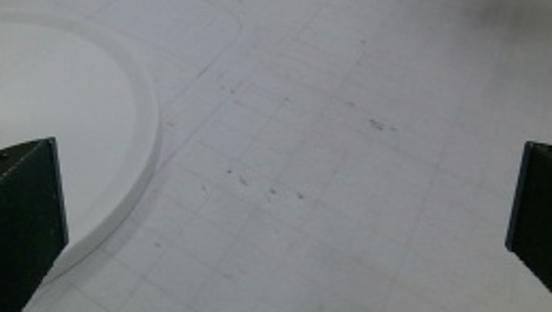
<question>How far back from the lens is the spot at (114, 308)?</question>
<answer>about 0.189 m</answer>
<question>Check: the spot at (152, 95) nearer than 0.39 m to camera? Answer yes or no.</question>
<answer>yes</answer>
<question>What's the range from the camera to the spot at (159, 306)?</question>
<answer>about 0.193 m</answer>
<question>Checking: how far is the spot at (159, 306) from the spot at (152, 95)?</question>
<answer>about 0.120 m</answer>
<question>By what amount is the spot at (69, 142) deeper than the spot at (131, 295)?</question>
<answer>about 0.036 m</answer>
